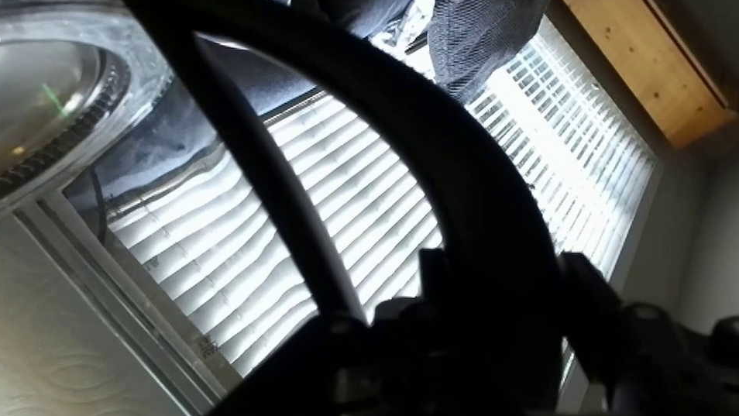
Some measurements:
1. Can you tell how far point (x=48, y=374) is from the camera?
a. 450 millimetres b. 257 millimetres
b
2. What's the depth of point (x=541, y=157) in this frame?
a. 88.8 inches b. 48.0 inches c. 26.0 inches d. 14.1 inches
a
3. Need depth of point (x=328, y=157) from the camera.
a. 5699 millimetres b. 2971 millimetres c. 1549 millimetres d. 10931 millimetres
c
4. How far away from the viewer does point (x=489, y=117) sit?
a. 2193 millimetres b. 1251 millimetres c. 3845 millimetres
a
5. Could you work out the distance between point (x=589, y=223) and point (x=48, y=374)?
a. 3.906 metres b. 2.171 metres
b
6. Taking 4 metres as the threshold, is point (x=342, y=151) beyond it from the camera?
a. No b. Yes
a
